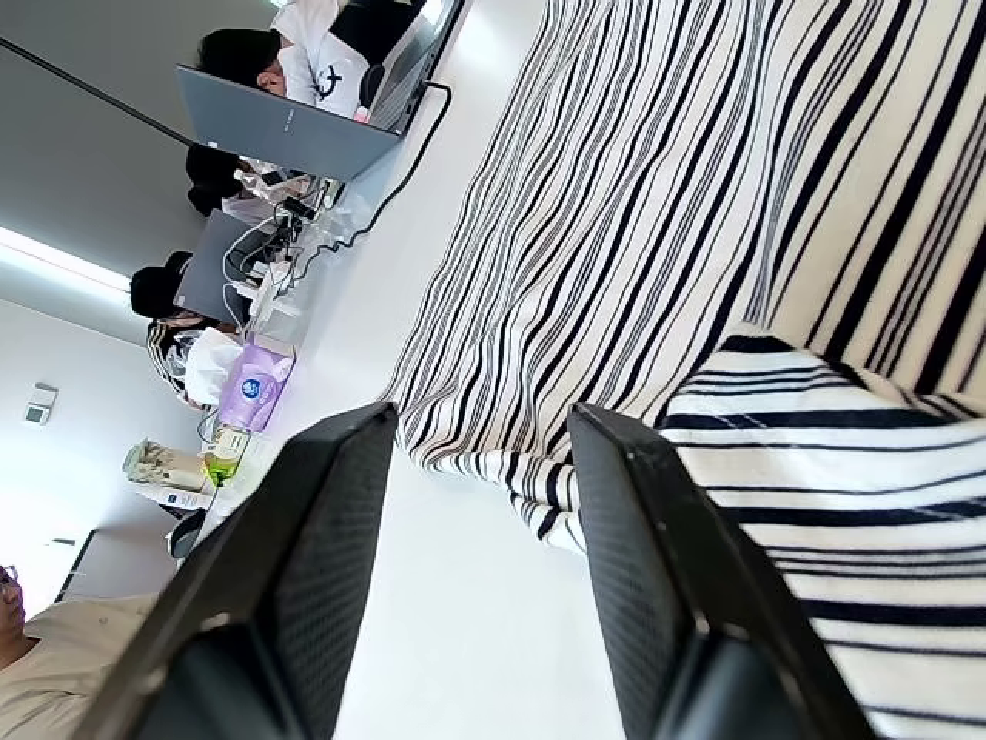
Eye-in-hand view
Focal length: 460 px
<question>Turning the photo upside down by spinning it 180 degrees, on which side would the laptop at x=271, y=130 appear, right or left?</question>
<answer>Right</answer>
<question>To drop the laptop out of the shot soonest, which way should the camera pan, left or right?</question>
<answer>Right</answer>
